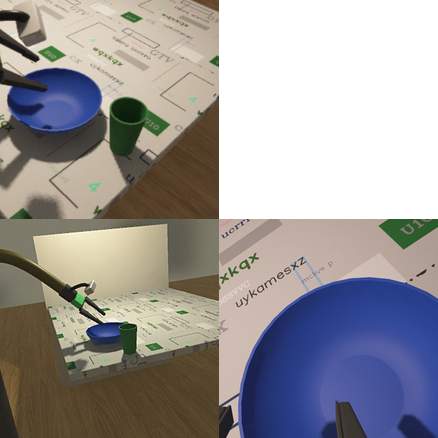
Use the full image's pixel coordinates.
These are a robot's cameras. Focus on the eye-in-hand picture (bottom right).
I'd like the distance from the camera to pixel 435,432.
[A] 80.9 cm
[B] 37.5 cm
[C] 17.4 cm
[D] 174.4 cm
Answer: [C] 17.4 cm
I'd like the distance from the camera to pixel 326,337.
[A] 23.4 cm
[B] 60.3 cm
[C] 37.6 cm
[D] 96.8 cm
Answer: [A] 23.4 cm
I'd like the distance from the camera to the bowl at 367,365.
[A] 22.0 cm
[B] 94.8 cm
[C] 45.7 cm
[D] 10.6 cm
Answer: [A] 22.0 cm
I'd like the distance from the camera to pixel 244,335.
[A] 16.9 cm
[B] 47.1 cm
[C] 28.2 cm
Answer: [C] 28.2 cm
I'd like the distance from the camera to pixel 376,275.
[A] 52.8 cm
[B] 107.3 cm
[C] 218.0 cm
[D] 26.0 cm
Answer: [D] 26.0 cm
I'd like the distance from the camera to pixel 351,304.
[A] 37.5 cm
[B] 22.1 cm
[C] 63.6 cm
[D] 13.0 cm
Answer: [B] 22.1 cm
